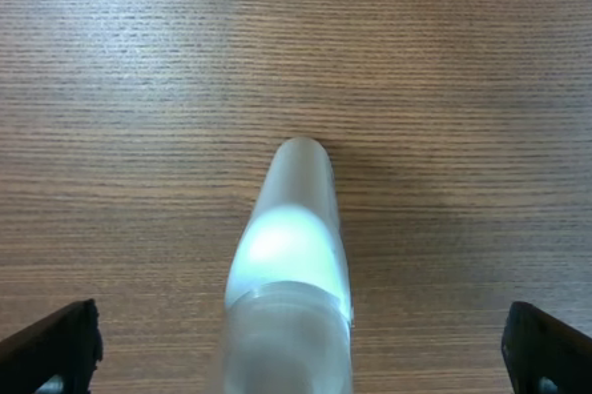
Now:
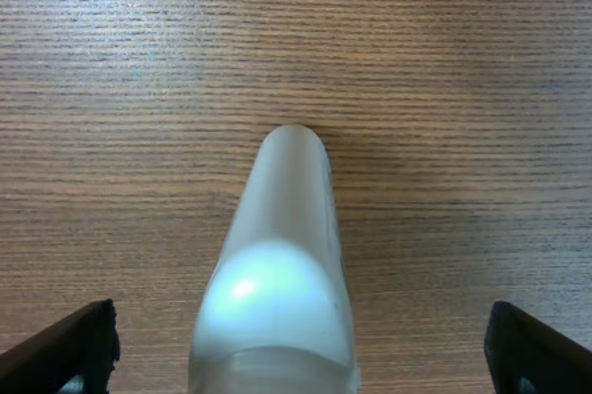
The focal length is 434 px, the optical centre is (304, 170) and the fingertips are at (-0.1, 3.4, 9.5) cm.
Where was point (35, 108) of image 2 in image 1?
[87, 123]
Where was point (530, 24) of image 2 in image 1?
[497, 55]
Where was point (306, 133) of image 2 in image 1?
[313, 143]
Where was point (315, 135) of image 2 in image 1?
[321, 146]
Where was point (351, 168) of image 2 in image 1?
[351, 175]
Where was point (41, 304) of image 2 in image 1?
[80, 295]
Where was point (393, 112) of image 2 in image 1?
[386, 128]
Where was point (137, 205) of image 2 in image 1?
[168, 207]
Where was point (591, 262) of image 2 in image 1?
[563, 261]
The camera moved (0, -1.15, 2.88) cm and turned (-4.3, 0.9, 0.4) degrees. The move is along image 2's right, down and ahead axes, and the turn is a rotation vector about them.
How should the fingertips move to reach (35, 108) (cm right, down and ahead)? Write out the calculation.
In image 1: (87, 123)
Lens distortion: small
Without the rotation = (87, 123) rotated by (4.3, -0.9, -0.4) degrees = (76, 91)
Disparity in x = 76 − 35 = 41 px
Pixels from centre = 76 − 304 = -228 px
Depth = (focal length × move right − pixels from centre × move ahead) / disparity = (434 × 0 − (-228) × 2.88) / 41 = (0 − (-656.64)) / 41 = 656.64 / 41 = 16.0 cm
Right of the camera ≈ -10.1 cm
Down from the camera ≈ -2.3 cm
Offset = (right, down, depth) − fingertips = (-10.1, -2.3, 16.0) − (-0.1, 3.4, 9.5) = (-10.0, -5.7, 6.5) cm
Would the fingertips close on that exact spot? no
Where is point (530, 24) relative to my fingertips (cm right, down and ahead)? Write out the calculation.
In image 1: (497, 55)
Lens distortion: small
Without the rotation = (497, 55) rotated by (4.3, -0.9, -0.4) degrees = (492, 19)
Disparity in x = 492 − 530 = -38 px
Pixels from centre = 492 − 304 = 188 px
Depth = (focal length × move right − pixels from centre × move ahead) / disparity = (434 × 0 − 188 × 2.88) / (-38) = (0 − 541.44) / (-38) = -541.44 / (-38) = 14.2 cm
Right of the camera = (x − centre x) × depth / focal length = (530 − 304) × 14.2 / 434 = 7.4 cm
Down from the camera = (y − centre y) × depth / focal length = (24 − 170) × 14.2 / 434 = -4.8 cm
Offset = (right, down, depth) − fingertips = (7.4, -4.8, 14.2) − (-0.1, 3.4, 9.5) = (7.5, -8.2, 4.7) cm
Would the fingertips close on that exact spot? no
